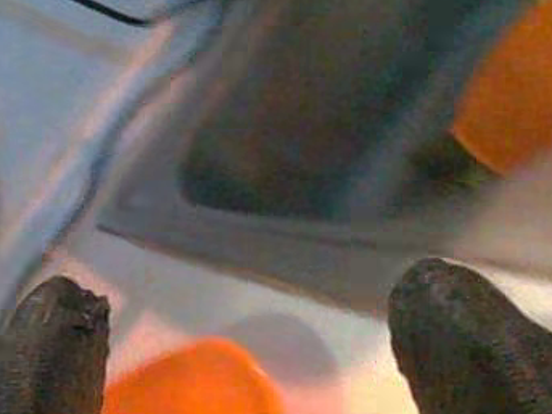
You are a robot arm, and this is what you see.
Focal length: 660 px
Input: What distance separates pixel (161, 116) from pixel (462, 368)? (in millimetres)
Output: 494 mm
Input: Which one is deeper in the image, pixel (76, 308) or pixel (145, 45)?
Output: pixel (145, 45)
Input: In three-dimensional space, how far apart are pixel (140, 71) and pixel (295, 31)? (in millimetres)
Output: 137 mm
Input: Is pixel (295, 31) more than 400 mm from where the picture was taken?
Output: yep
